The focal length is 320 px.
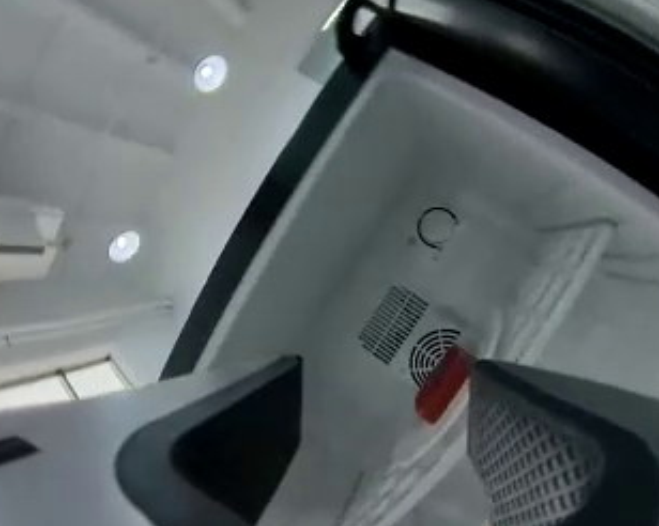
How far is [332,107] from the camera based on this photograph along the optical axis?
0.166 meters

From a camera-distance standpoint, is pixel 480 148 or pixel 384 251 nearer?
pixel 480 148

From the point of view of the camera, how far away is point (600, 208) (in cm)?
15.3

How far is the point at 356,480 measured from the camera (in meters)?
0.387

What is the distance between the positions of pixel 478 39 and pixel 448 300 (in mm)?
275

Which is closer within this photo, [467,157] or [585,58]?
[585,58]

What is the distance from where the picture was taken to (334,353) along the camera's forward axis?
0.393m

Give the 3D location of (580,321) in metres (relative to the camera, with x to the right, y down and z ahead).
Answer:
(0.282, 0.078, 0.306)

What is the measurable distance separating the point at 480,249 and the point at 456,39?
245 mm

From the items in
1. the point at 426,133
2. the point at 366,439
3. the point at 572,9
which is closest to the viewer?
the point at 572,9

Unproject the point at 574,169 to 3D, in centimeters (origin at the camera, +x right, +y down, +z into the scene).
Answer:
(12.4, -4.4, 13.1)

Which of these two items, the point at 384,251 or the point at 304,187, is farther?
the point at 384,251

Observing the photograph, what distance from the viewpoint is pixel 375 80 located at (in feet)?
0.514

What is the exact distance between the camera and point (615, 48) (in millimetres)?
75

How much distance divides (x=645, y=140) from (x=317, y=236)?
0.196 metres

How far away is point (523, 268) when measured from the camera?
0.301m

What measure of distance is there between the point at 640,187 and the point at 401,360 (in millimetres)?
297

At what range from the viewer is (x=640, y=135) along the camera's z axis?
3.67 inches

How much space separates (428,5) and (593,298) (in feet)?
1.172

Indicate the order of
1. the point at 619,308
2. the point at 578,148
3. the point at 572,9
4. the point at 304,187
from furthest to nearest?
1. the point at 619,308
2. the point at 304,187
3. the point at 578,148
4. the point at 572,9

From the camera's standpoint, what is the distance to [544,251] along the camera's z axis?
267 mm

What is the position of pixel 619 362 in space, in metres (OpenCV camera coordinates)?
(0.331, 0.133, 0.290)

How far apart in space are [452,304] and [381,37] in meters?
0.274
